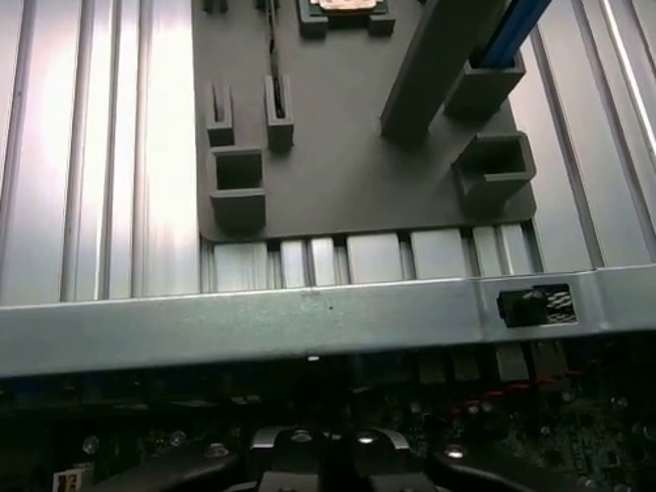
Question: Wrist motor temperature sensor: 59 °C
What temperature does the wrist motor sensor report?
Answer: The wrist motor sensor reports a temperature of 59 °C.

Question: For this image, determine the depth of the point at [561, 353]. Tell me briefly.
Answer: Looks like 258 mm.

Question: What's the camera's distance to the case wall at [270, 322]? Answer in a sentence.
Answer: The camera is 124 mm from the case wall at [270, 322].

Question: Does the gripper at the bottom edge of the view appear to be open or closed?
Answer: Closed or nearly closed

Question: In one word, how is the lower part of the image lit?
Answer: Dimly

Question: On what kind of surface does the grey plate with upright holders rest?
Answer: The grey plate rests on a ribbed, silver metallic surface.

